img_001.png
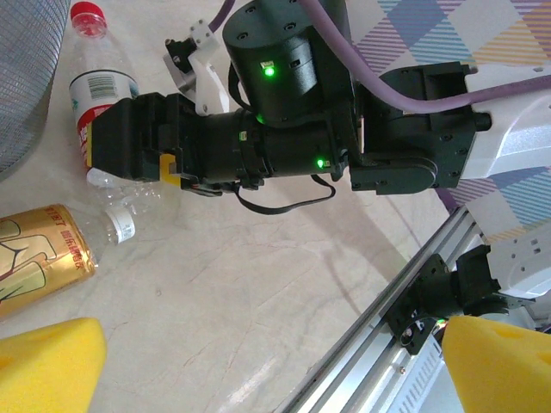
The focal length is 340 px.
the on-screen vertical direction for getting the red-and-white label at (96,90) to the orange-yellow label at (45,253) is down
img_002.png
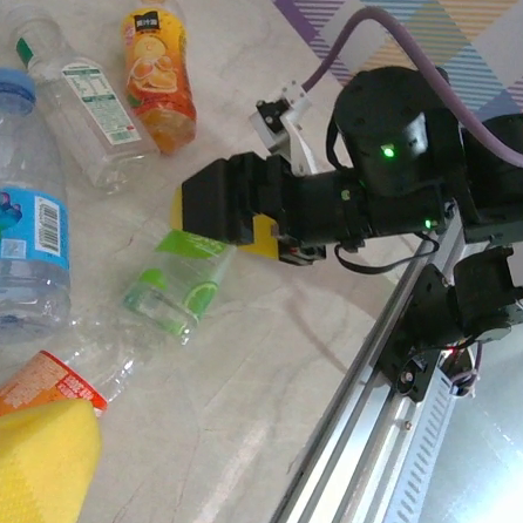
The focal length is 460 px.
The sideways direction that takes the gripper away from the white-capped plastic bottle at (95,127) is right.
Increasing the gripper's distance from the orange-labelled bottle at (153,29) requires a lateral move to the right.
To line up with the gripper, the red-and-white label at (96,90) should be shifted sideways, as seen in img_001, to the right.
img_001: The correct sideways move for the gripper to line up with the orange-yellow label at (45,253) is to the left.
